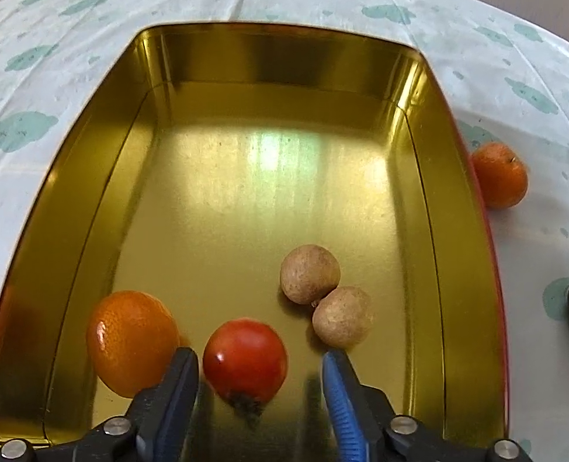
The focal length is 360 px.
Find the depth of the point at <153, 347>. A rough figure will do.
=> The camera is separated from the point at <153, 347> by 11cm.
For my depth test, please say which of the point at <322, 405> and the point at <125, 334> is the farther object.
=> For the point at <322, 405> versus the point at <125, 334>, the deeper object is the point at <322, 405>.
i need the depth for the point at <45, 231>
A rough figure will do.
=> Along the camera's viewing axis, the point at <45, 231> is 12cm out.
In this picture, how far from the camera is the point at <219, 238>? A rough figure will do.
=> The camera depth at the point at <219, 238> is 17cm.
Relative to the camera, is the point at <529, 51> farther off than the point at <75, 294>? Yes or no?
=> yes
